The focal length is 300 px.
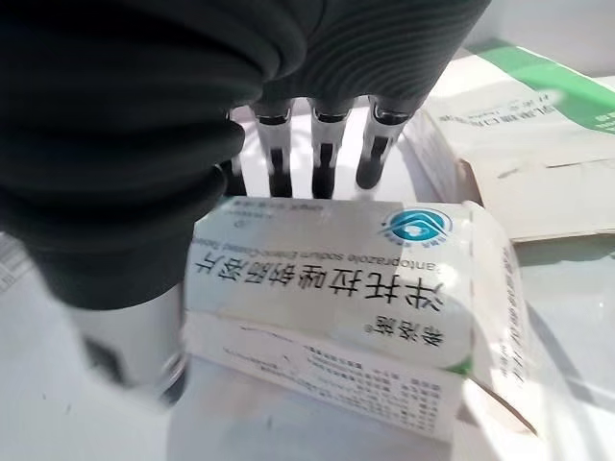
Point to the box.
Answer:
(345, 307)

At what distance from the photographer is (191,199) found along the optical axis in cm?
5.6
